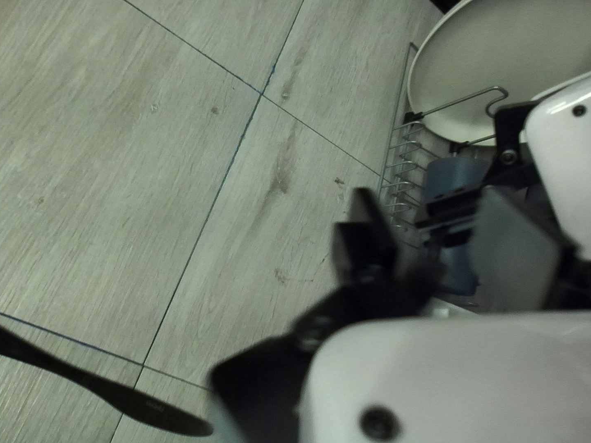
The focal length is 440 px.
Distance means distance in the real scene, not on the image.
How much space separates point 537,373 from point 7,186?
1.270 feet

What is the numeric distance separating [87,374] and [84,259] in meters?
0.098

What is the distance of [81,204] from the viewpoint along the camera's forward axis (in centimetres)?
37.3

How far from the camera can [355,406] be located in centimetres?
7.3

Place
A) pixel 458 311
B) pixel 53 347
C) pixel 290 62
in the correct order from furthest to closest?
pixel 290 62
pixel 458 311
pixel 53 347

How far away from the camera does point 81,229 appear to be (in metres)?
0.371

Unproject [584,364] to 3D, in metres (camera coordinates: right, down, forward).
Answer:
(0.049, 0.024, 0.081)

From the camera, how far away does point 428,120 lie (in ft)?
2.033

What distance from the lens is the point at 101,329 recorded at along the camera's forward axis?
0.371 meters

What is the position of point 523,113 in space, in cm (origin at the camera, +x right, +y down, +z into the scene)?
(12.4, -6.0, 25.6)

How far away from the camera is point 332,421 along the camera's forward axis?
0.235ft

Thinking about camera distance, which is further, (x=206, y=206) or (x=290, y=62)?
(x=290, y=62)

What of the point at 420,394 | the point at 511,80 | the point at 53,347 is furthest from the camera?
the point at 511,80

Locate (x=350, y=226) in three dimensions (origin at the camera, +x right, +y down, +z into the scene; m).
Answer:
(0.018, 0.002, 0.151)

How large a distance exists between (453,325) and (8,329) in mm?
362

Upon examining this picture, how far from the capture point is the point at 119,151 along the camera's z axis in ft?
1.302

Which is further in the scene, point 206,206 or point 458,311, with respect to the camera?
point 458,311

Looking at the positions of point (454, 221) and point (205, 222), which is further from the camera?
point (205, 222)

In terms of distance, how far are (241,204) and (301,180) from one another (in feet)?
0.267

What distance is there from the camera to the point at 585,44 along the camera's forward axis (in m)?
0.525

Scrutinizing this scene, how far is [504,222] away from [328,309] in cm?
6.8

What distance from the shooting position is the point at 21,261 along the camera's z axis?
13.52 inches
